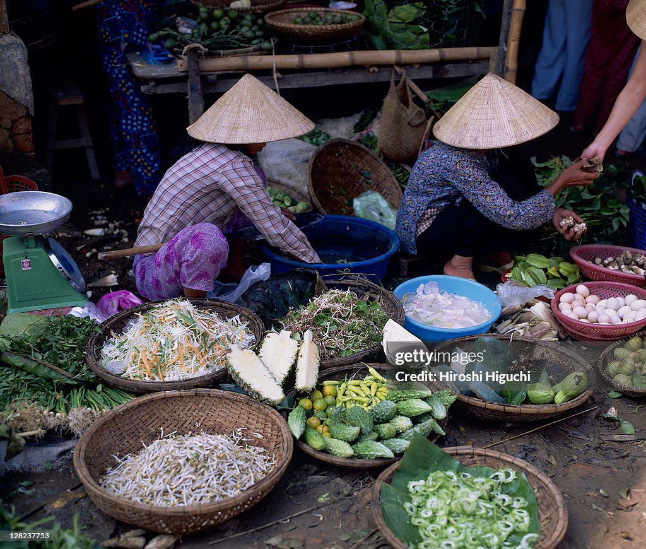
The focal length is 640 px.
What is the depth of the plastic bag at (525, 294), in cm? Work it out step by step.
Endpoints: (498, 297), (554, 288)
Physical span ~ 34.9 cm
Span in pixels = sqrt((554 - 498)**2 + (297 - 288)**2) = 57 px
Distance from the camera = focal length * physical span / span in pixels = 640 * 34.9 / 57 = 391.9 cm
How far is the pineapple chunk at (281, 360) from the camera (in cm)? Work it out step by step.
Endpoints: (281, 330), (281, 384)
Physical span ~ 26.3 cm
Span in pixels = 384 - 330 = 54 px
Distance from the camera = focal length * physical span / span in pixels = 640 * 26.3 / 54 = 311.7 cm
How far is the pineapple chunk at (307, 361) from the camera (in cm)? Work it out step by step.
Endpoints: (310, 330), (305, 392)
Physical span ~ 29.1 cm
Span in pixels = sqrt((310 - 305)**2 + (392 - 330)**2) = 62 px
Distance from the camera = focal length * physical span / span in pixels = 640 * 29.1 / 62 = 300.4 cm
